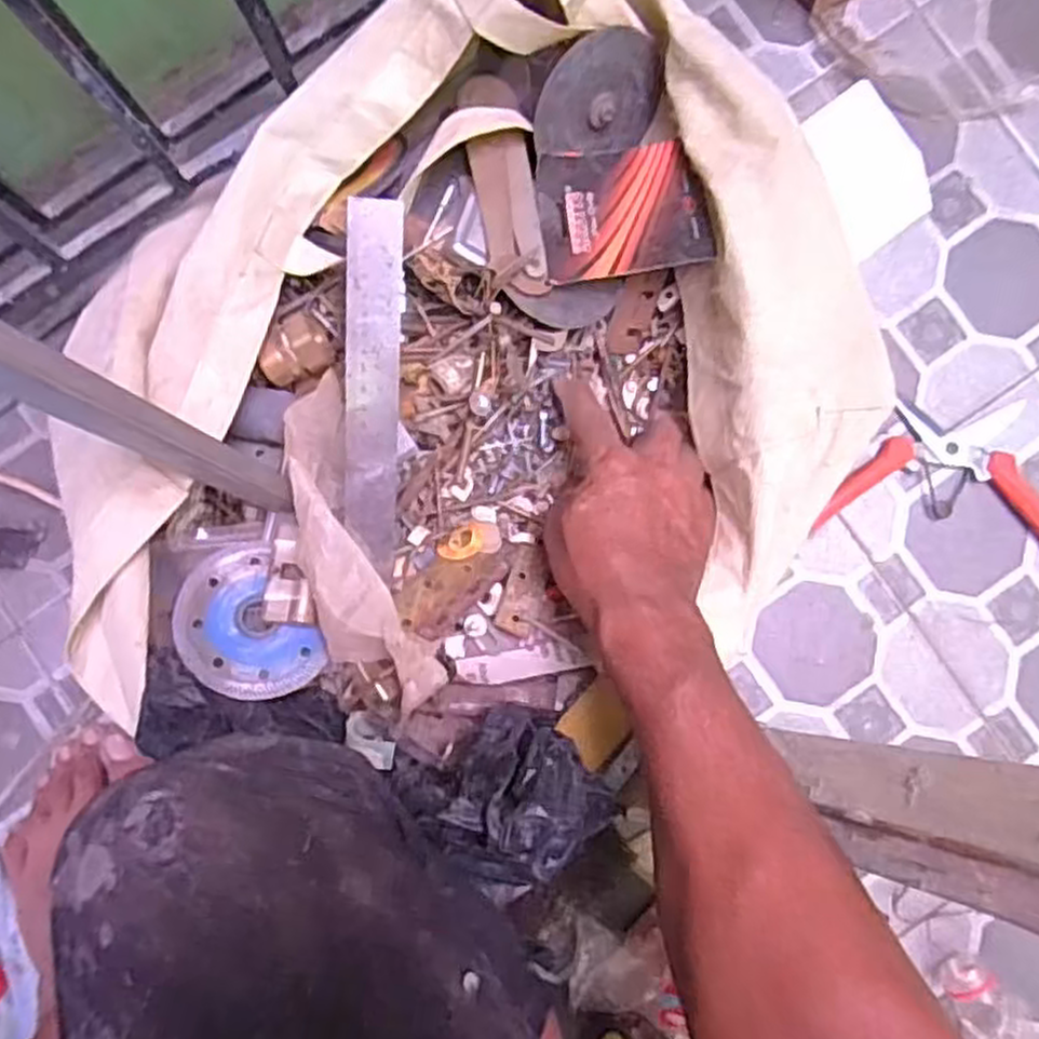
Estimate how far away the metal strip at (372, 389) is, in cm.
47.5
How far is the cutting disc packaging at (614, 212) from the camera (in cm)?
51.0
